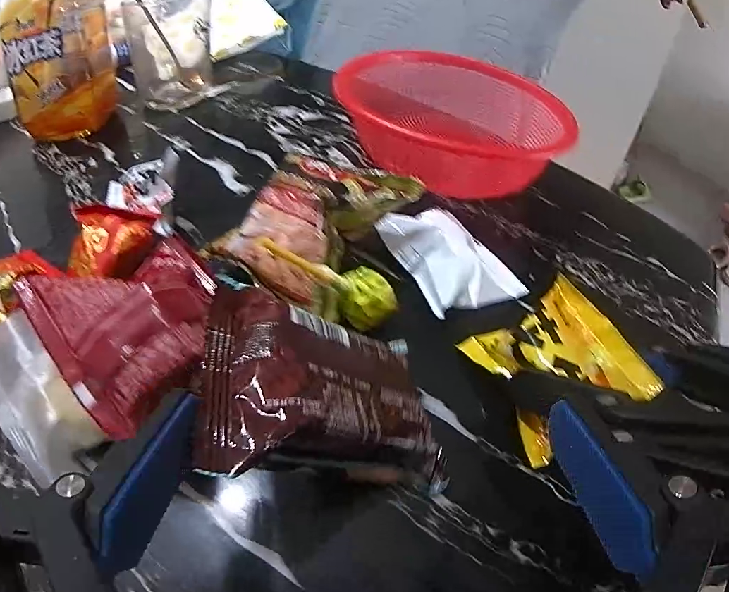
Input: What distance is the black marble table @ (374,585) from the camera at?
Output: About 135 millimetres
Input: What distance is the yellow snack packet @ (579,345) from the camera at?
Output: About 169 millimetres
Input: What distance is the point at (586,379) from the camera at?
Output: About 158 millimetres
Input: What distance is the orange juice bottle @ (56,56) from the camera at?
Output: About 240 millimetres
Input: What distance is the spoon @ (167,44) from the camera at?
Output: About 290 millimetres
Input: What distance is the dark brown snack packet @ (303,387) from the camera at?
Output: About 118 millimetres
